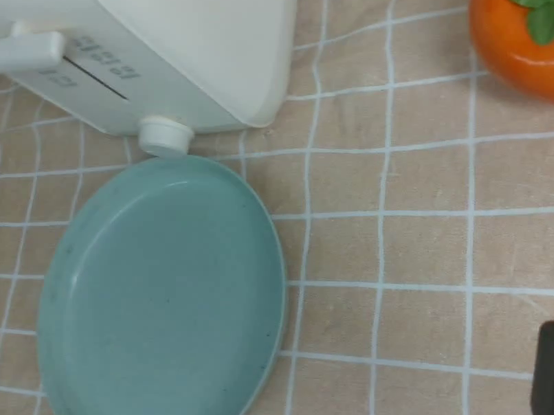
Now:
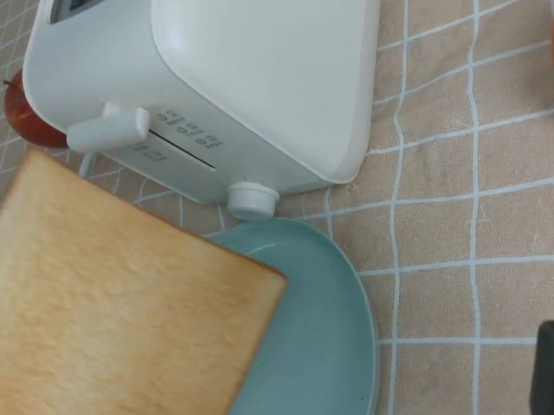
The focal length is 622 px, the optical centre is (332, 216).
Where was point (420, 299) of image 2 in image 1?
[328, 244]
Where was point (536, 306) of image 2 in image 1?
[434, 257]
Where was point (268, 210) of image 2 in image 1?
[181, 148]
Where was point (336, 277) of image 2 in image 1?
[247, 220]
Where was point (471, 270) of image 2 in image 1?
[379, 220]
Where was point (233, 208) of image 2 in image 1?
[145, 142]
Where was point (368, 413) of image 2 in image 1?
[274, 350]
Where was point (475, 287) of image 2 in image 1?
[380, 236]
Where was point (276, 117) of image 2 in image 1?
[199, 56]
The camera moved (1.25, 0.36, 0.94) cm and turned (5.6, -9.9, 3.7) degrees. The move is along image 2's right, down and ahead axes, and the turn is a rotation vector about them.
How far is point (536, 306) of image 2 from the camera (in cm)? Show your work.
In image 1: (434, 257)
Lens distortion: small
Corrected for the turn = (434, 257) rotated by (-5.6, 9.9, -3.7) degrees = (555, 311)
Parallax in x = 555 - 536 = 19 px
Pixels from centre = 555 - 332 = 223 px
Depth = (focal length * move right - pixels from centre * move ahead) / parallax = (622 * 1.25 - 223 * 0.94) / 19 = (777.5 - 209.62) / 19 = 567.88 / 19 = 29.9 cm
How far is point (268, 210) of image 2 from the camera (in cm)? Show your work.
In image 1: (181, 148)
Lens distortion: small
Corrected for the turn = (181, 148) rotated by (-5.6, 9.9, -3.7) degrees = (290, 216)
Parallax in x = 290 - 268 = 22 px
Pixels from centre = 290 - 332 = -42 px
Depth = (focal length * move right - pixels from centre * move ahead) / parallax = (622 * 1.25 - (-42) * 0.94) / 22 = (777.5 - (-39.48)) / 22 = 816.98 / 22 = 37.1 cm
